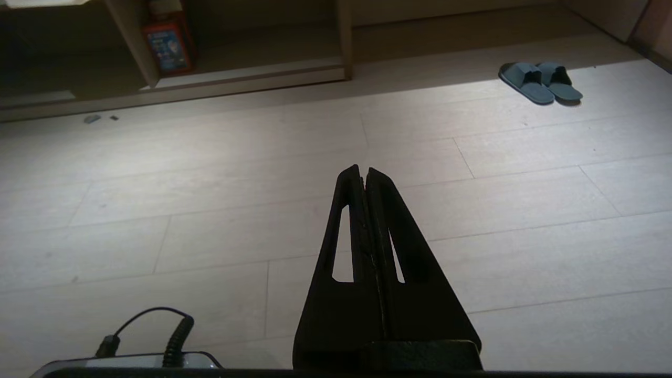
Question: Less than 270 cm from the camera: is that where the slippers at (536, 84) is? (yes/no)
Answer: Yes.

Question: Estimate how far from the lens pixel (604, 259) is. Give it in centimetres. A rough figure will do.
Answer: ~79 cm.

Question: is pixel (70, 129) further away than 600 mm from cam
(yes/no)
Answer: Yes.

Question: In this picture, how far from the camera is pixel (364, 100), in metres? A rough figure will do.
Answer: ~1.33 m.

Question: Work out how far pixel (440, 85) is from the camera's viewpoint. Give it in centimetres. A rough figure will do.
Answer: ~135 cm.

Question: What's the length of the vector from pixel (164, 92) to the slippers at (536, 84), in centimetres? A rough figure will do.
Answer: ~146 cm.

